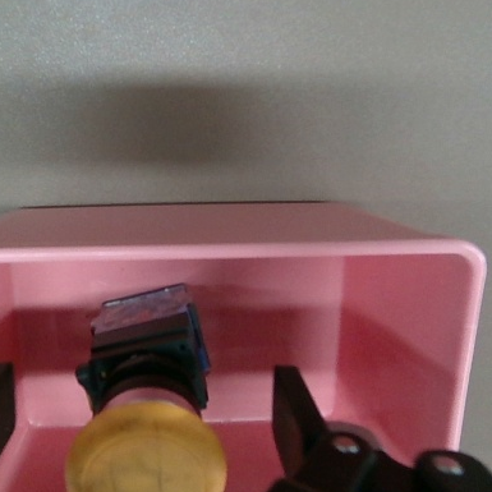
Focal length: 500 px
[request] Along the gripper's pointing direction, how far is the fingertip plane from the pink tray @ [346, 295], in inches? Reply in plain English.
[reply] For the fingertips to be even with the pink tray @ [346, 295], the arm must advance 1.2 in.
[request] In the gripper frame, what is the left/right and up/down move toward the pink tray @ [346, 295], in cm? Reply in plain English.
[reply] The in-plane displacement from the gripper axis to the pink tray @ [346, 295] amounts to 7.6 cm to the right and 2.0 cm up.
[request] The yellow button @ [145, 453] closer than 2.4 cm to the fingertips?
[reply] no
